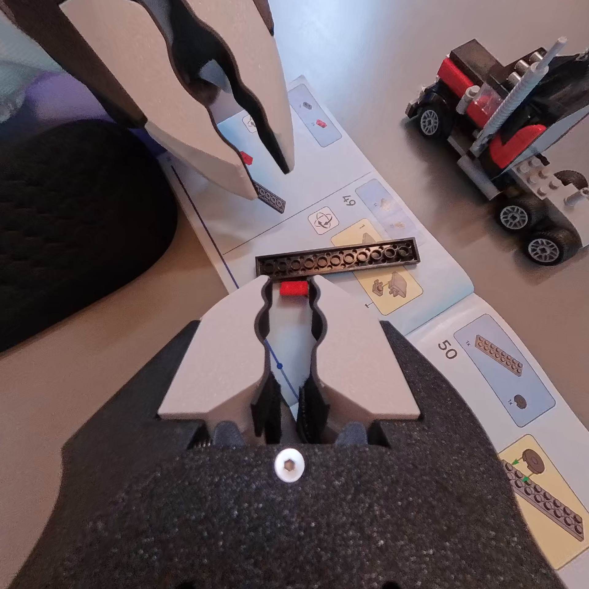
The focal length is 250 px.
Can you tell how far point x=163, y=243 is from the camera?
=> 0.161 meters.
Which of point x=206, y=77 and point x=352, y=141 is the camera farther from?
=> Point x=352, y=141.
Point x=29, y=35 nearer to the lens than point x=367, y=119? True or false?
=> True.
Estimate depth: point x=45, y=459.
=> 0.140 meters.
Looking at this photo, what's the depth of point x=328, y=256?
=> 0.152 meters.
